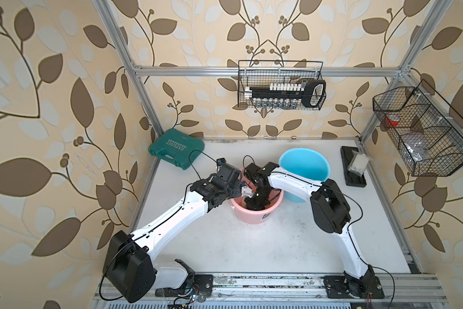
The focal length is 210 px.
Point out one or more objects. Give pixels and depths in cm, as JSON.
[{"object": "aluminium front rail", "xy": [228, 288], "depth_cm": 75.6}, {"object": "black tray with plastic bag", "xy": [355, 163], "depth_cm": 104.0}, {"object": "silver foil bag", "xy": [418, 150], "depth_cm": 73.4}, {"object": "green plastic tool case", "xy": [179, 146], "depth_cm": 112.3}, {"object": "black socket set holder", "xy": [311, 93], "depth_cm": 85.3}]
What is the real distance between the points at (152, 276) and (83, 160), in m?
0.484
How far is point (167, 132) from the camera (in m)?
1.211
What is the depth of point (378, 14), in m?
0.781
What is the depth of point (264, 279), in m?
0.772
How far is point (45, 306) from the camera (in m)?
0.562
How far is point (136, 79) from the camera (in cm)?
95.2
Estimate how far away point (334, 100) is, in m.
1.065
